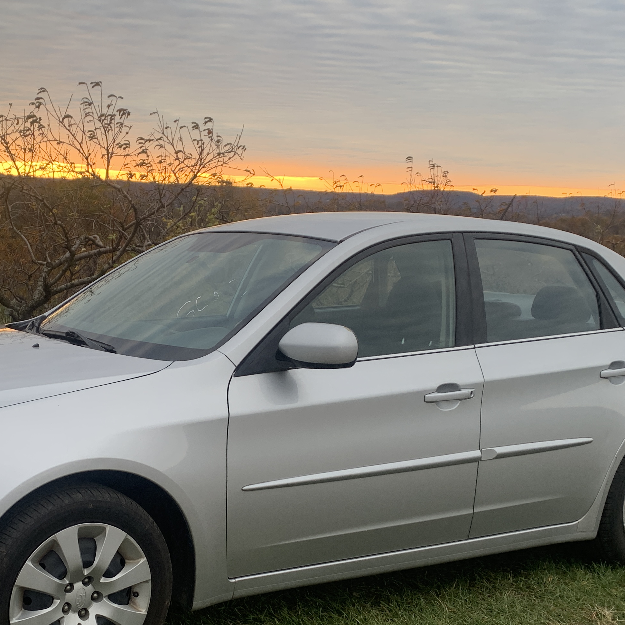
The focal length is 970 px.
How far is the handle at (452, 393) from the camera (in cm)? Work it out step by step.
Opposite edges: (424, 395), (474, 391)
Real span: about 17.4 cm
Apparent span = sqrt((474 - 424)^2 + (395 - 391)^2) = 50 px
Depth = focal length * real span / apparent span = 970 * 17.4 / 50 = 337.6 cm
